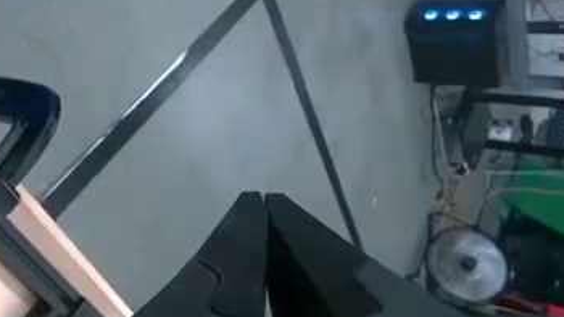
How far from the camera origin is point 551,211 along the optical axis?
4.119m

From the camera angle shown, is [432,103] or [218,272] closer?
[218,272]

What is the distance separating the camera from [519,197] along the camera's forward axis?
416.4 centimetres

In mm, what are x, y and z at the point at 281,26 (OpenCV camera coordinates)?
(-7, -520, 2047)

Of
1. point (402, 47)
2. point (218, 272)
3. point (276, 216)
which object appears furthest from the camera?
point (402, 47)

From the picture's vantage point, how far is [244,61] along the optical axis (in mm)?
1897

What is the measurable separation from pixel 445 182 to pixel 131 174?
2.878 meters

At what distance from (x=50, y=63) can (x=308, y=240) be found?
1.338m

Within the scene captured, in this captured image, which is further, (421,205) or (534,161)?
(534,161)

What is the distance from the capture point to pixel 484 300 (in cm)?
401.8

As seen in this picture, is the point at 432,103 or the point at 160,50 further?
the point at 432,103

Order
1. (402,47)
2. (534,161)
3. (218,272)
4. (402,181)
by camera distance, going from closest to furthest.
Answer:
(218,272) → (402,47) → (402,181) → (534,161)

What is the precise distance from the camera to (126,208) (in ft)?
5.070

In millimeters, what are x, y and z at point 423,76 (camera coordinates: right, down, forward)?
(833, -499, 3255)

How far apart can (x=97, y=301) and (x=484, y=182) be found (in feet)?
13.725

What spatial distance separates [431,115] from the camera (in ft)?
11.775

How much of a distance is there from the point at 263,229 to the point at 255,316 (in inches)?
1.07

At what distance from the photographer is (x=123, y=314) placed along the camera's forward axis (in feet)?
1.377

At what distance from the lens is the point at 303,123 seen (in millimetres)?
2309

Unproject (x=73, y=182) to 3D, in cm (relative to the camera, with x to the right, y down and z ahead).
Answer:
(-56.3, 6.6, 136.2)

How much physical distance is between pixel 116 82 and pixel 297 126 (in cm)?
98.1

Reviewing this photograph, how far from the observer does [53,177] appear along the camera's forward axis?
4.345 ft

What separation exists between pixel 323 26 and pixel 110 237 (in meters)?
1.322
